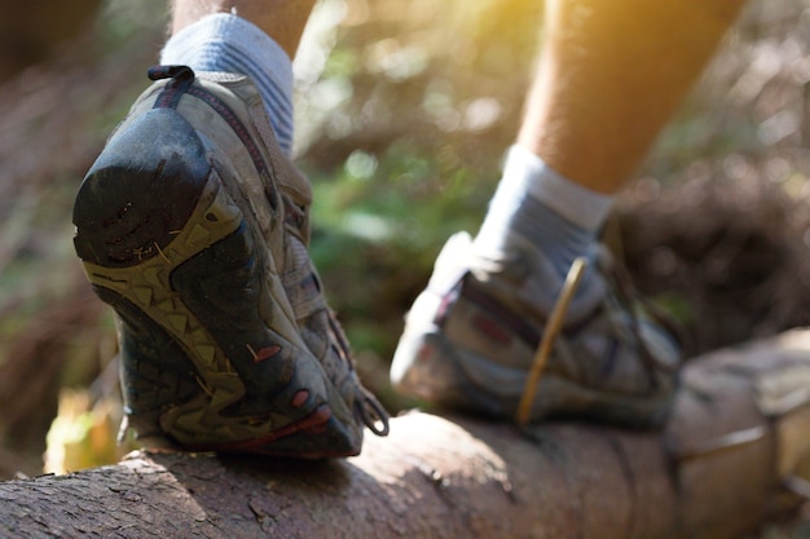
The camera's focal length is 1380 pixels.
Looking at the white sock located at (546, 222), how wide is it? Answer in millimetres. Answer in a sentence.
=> The width across the white sock located at (546, 222) works out to 98 mm.
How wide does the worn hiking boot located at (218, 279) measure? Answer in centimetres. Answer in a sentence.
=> The real width of the worn hiking boot located at (218, 279) is roughly 11.1 cm.
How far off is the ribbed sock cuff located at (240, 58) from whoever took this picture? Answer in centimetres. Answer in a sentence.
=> The range from the camera to the ribbed sock cuff located at (240, 58) is 81.0 cm.
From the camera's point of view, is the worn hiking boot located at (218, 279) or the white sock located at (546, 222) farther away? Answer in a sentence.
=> Between the worn hiking boot located at (218, 279) and the white sock located at (546, 222), the one that lies farther from the camera is the white sock.
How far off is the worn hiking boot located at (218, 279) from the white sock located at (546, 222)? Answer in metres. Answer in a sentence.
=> The segment joining the white sock located at (546, 222) and the worn hiking boot located at (218, 279) has a length of 0.376 m.
